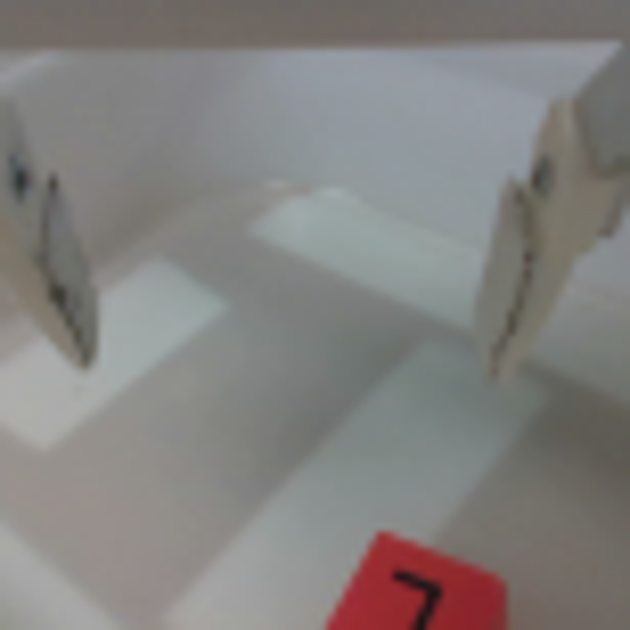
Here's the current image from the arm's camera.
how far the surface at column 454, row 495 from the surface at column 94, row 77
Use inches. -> Looks like 7.9in.
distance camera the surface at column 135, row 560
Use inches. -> Its depth is about 10.3in.
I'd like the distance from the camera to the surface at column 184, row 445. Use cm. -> The surface at column 184, row 445 sits about 29.1cm away.
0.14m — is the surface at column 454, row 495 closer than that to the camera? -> No
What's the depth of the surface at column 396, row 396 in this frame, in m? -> Somewhere near 0.298m.
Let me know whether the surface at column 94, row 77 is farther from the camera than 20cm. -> Yes
